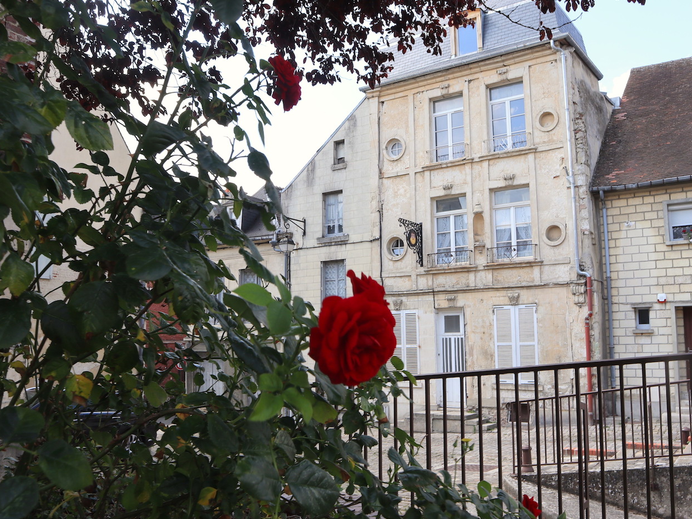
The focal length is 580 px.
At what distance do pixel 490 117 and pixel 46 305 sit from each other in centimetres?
1689

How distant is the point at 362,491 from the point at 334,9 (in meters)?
3.40

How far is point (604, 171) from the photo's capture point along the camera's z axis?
15.3 m

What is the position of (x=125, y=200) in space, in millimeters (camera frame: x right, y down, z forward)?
(-474, -126, 1275)

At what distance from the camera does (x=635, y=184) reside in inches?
561

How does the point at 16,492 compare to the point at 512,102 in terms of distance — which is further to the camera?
the point at 512,102

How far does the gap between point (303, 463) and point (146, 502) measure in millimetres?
536

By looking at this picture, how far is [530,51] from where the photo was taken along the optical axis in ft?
52.0

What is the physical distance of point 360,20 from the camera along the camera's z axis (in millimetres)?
3967

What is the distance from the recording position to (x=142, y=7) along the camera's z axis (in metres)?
1.22

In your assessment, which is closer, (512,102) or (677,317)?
(677,317)

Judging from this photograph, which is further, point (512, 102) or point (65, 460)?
point (512, 102)

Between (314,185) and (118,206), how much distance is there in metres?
18.2

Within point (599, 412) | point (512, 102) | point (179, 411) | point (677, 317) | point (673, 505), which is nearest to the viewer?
point (179, 411)

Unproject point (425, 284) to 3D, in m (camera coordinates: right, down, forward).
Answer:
(2.31, 0.73, 16.64)

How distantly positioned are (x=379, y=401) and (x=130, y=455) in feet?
2.39

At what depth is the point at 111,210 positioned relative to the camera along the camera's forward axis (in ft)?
3.98

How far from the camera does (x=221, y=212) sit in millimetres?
1239

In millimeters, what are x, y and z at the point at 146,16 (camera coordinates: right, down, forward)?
(-1114, -1363, 3343)

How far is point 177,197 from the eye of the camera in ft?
3.62

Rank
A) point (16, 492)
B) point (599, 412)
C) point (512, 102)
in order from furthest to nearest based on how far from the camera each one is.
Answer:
point (512, 102), point (599, 412), point (16, 492)

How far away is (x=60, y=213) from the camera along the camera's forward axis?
1.22m

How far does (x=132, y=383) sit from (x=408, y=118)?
682 inches
